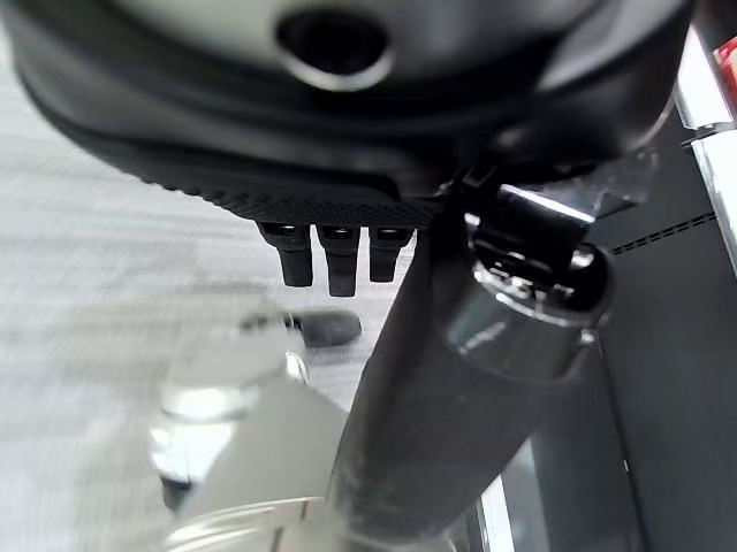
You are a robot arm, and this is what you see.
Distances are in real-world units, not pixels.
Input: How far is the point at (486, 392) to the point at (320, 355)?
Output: About 0.595m
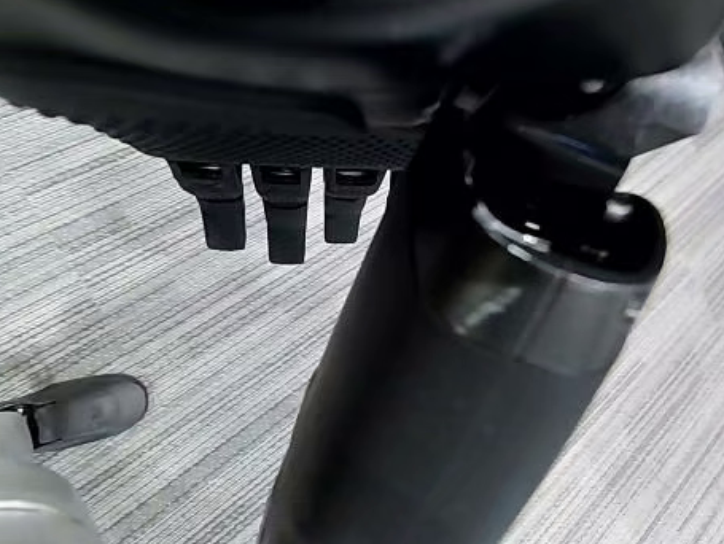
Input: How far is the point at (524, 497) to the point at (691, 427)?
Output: About 1.072m
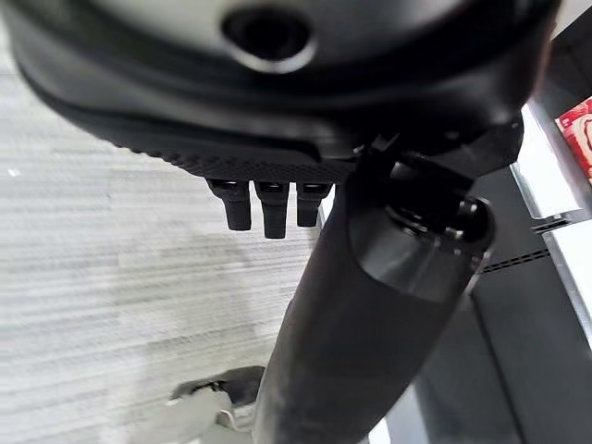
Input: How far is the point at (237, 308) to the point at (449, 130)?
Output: About 0.654m
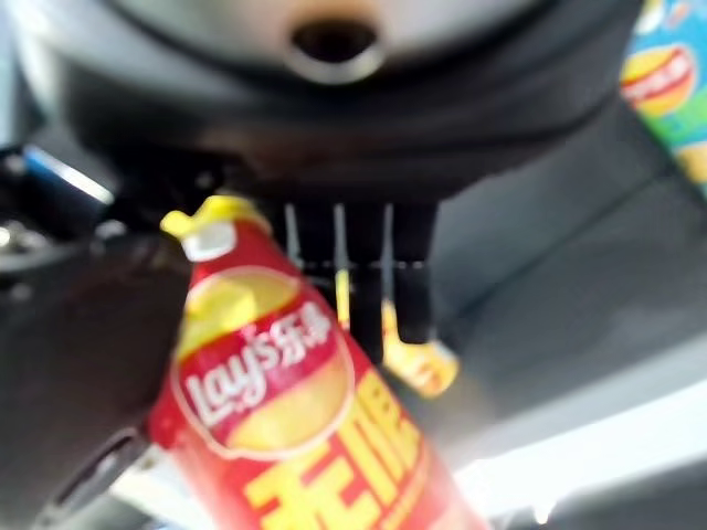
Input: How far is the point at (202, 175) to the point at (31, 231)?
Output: About 0.028m
